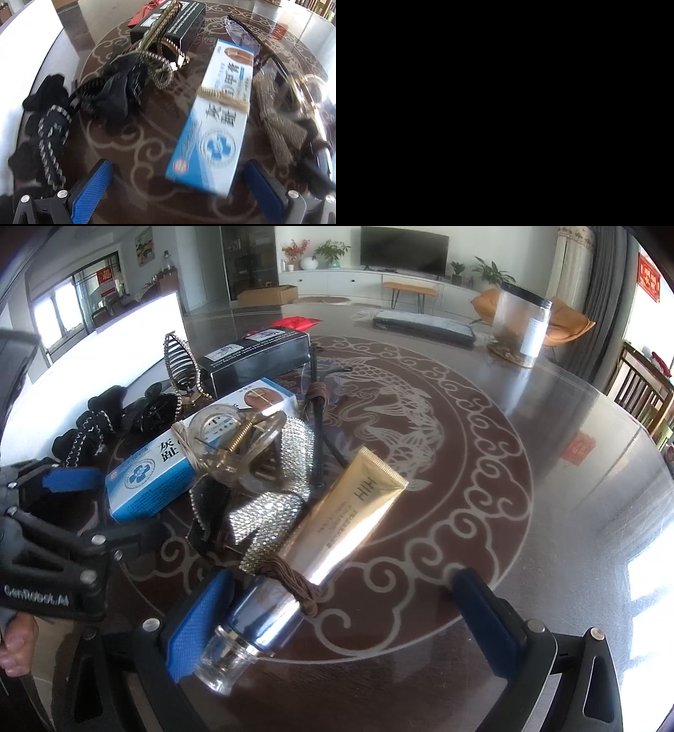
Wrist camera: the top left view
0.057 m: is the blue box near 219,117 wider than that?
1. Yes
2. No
2
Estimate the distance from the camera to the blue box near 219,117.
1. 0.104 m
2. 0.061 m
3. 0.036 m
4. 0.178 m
1
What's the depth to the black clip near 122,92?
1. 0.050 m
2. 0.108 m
2
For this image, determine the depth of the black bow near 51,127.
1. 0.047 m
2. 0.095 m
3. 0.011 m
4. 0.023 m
2
